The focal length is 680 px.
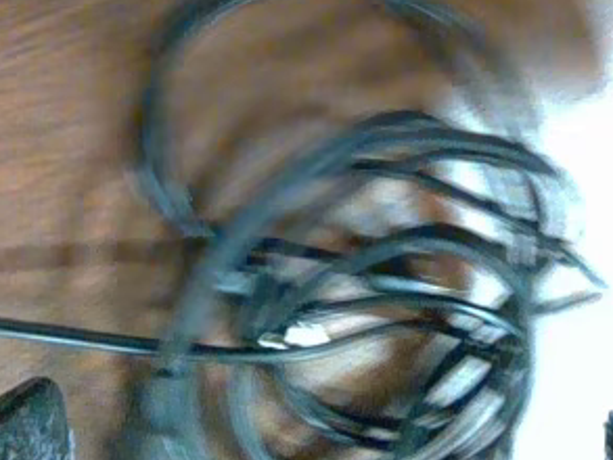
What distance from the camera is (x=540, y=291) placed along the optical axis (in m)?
0.214

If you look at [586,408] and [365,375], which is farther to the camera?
[586,408]

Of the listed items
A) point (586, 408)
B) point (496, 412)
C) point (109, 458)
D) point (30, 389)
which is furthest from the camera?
point (586, 408)

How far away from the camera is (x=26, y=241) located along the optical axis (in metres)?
0.142

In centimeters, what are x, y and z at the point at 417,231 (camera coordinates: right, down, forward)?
(3.0, 0.0, 18.4)

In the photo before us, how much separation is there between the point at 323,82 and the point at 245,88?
0.78 inches

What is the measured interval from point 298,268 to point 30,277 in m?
0.061

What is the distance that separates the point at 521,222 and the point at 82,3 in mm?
136

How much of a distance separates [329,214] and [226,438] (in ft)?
0.204

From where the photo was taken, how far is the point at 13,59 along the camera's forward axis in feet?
0.433

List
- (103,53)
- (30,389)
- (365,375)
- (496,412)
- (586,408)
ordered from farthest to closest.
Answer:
1. (586,408)
2. (496,412)
3. (365,375)
4. (103,53)
5. (30,389)

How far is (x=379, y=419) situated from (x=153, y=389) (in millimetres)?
68

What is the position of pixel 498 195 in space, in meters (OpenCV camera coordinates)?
(0.057, -0.010, 0.196)

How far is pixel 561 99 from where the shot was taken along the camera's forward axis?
19.8cm

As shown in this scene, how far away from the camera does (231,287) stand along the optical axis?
16.3 centimetres

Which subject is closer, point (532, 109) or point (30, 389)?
point (30, 389)

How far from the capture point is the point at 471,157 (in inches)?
7.23

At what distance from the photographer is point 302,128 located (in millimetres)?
163

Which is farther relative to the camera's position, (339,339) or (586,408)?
(586,408)

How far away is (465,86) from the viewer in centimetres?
18.1

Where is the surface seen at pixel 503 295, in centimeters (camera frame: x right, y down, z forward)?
(6.0, 2.0, 20.6)

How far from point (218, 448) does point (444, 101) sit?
0.351ft

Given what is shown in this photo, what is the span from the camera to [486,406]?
214 millimetres
